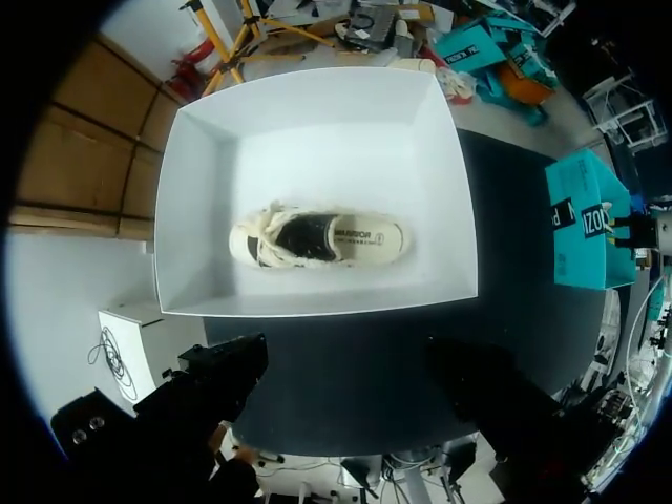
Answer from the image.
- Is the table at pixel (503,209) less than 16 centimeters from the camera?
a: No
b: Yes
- a
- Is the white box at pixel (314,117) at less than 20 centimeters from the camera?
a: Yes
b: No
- b
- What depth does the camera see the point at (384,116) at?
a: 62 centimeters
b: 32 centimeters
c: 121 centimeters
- b
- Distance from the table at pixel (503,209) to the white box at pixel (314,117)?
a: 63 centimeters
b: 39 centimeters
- b
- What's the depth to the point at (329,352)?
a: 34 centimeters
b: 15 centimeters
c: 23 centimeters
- a
